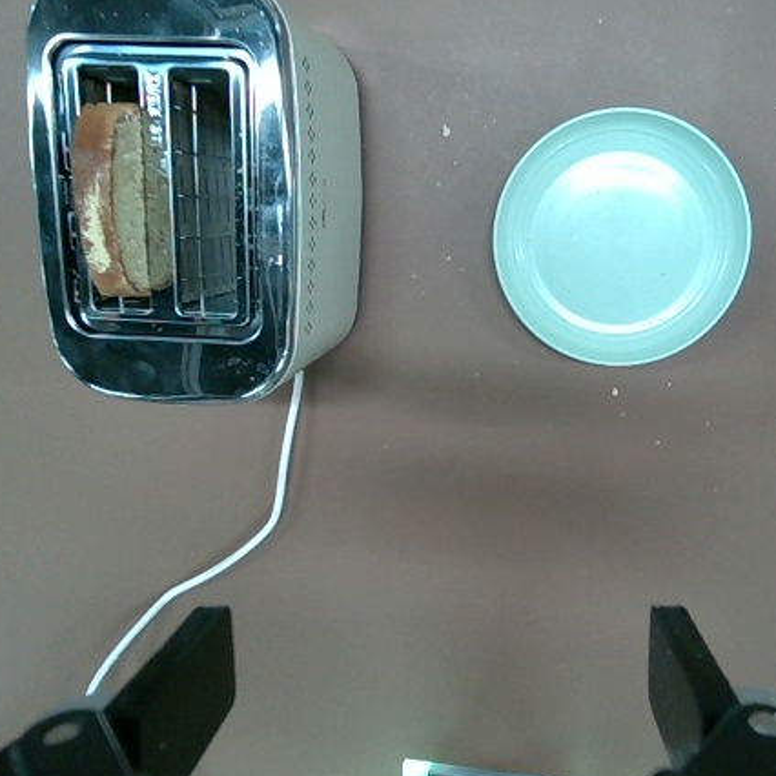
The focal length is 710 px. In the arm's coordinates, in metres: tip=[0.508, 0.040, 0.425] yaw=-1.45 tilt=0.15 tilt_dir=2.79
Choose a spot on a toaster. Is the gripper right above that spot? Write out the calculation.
Toaster: pixel (321, 184)
Where the gripper would land: (512, 312)
Error right in the picture ≈ -0.115 m
Error up in the picture ≈ 0.105 m
Picture right, in the arm's axes = (cos(yaw), sin(yaw)) = (cos(-1.45), sin(-1.45)) = (0.121, -0.993)
Picture up, in the arm's axes = (-sin(yaw), cos(yaw)) = (0.993, 0.121)
Move = error right * picture right + error up * picture up = -0.115 * (0.121, -0.993) + 0.105 * (0.993, 0.121) = (0.090, 0.127) m
Goal = tip + move = (0.508, 0.040) + (0.090, 0.127) = (0.598, 0.167) m
Distance to move = sqrt(0.090^2 + 0.127^2) = 0.156 m
Lined up (within 0.02 m)? 0.156 >= 0.02, so no
